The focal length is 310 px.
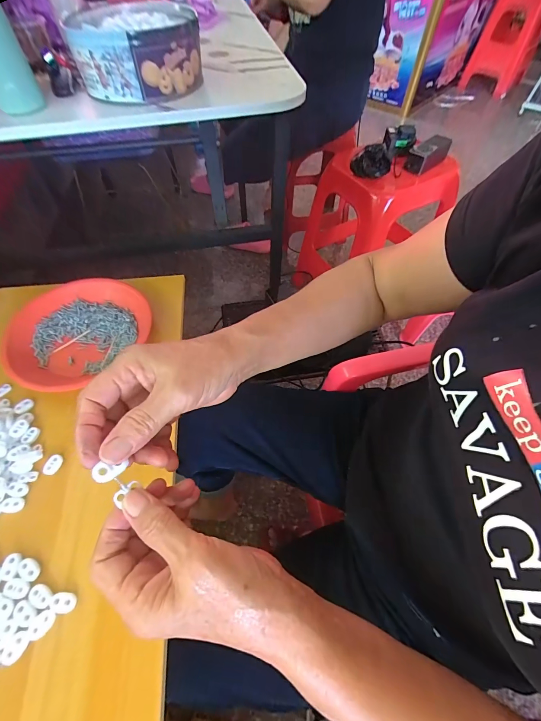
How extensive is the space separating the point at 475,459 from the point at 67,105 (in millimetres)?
736

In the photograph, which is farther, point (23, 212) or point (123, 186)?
point (123, 186)

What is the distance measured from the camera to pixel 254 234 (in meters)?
0.686

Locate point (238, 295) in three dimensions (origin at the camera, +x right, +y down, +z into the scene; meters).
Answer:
(-0.134, -0.266, 1.277)

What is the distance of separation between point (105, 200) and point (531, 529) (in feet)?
6.455

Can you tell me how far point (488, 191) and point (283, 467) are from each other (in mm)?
383

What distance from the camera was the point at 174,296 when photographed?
506 millimetres

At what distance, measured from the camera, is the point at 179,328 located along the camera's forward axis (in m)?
0.489

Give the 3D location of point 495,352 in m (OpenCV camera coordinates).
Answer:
(0.143, -0.004, 0.202)

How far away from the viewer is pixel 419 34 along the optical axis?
6.232ft

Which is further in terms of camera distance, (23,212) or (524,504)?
(23,212)

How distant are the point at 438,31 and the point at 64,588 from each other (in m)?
2.672

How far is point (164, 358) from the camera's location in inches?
8.73

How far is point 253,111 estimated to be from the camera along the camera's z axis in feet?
1.601

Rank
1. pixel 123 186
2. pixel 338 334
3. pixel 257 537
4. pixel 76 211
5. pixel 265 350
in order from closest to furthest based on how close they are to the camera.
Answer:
pixel 265 350 < pixel 338 334 < pixel 257 537 < pixel 76 211 < pixel 123 186

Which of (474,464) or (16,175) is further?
(16,175)

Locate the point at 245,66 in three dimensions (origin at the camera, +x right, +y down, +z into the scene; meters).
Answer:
(-0.047, -0.529, 0.582)

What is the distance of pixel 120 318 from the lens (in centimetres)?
44.9

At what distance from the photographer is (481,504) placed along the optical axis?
0.190m

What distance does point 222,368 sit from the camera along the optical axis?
233mm

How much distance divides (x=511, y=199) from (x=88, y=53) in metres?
0.579

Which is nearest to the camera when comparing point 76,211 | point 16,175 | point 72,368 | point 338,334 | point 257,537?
point 338,334

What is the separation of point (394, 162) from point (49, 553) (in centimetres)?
108.0
